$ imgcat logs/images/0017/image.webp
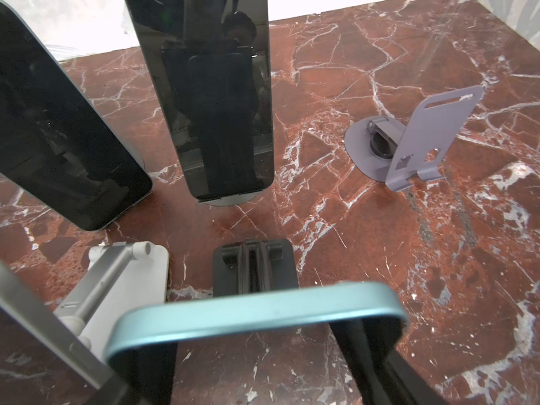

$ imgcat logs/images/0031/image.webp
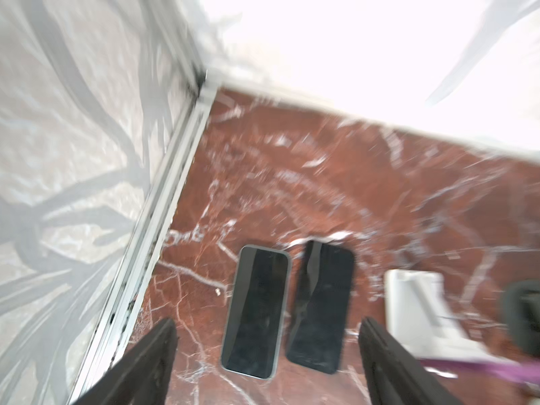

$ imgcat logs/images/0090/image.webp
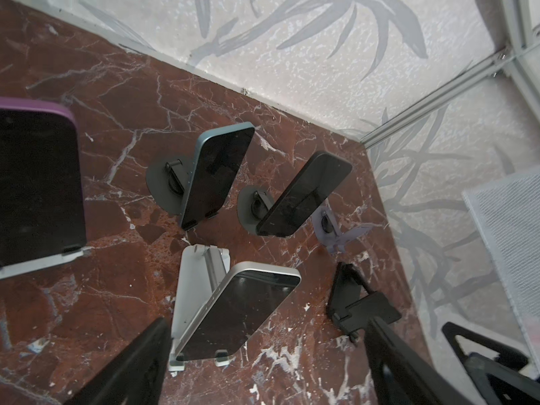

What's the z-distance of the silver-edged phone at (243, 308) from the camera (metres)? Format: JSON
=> {"estimate_m": 0.206}
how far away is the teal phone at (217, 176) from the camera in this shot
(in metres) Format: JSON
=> {"estimate_m": 0.257}
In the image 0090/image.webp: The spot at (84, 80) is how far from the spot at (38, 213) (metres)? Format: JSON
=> {"estimate_m": 0.205}
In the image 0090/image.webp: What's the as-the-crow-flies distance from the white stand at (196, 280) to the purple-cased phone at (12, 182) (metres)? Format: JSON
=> {"estimate_m": 0.188}
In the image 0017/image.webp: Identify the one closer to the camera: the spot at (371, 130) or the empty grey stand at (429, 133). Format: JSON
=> {"estimate": "empty grey stand at (429, 133)"}
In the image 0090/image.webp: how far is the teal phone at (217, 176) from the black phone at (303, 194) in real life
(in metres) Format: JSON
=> {"estimate_m": 0.116}
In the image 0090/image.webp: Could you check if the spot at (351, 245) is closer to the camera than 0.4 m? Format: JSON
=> {"estimate": false}
